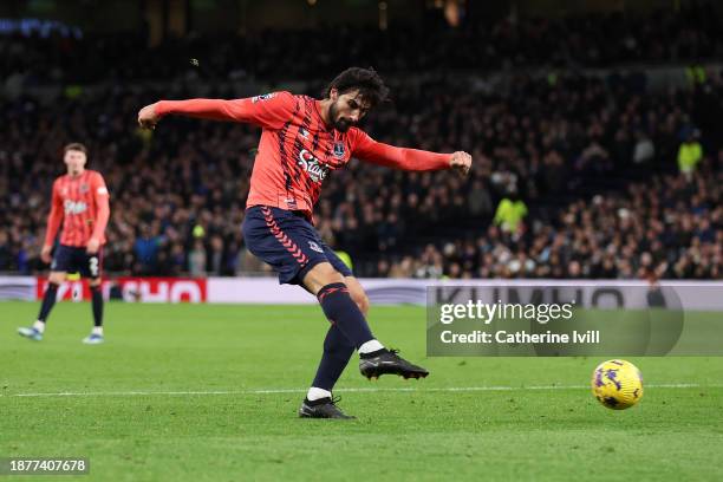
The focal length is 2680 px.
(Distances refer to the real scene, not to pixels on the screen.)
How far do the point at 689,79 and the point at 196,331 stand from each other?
30412mm

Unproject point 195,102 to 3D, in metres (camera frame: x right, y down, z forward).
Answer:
(-1.06, -0.89, 17.20)

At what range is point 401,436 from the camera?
16.2 m

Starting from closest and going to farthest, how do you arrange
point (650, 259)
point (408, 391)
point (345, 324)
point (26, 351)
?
point (345, 324)
point (408, 391)
point (26, 351)
point (650, 259)

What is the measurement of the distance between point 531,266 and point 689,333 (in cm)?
1773

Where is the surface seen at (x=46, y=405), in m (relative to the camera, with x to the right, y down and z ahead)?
(-2.32, 1.22, 19.80)

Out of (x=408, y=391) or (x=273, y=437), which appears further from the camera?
(x=408, y=391)

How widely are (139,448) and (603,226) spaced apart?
149 feet

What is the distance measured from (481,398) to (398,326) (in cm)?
2374

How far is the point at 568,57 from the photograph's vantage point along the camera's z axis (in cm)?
7456

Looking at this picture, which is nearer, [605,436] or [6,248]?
[605,436]

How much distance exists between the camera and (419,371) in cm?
1584

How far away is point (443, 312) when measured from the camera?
3231 cm

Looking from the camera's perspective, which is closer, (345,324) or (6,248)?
(345,324)

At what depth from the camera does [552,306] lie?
33969mm

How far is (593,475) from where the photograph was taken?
43.7 feet

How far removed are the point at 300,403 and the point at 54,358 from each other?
10060 millimetres

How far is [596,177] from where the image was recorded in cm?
6737

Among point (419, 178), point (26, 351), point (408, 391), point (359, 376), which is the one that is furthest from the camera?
point (419, 178)

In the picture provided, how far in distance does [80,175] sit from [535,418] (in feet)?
52.9

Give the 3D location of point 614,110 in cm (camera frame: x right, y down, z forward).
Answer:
(647, -333, 6856)

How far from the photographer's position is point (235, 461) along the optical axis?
1395cm

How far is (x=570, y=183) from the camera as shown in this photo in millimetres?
67000
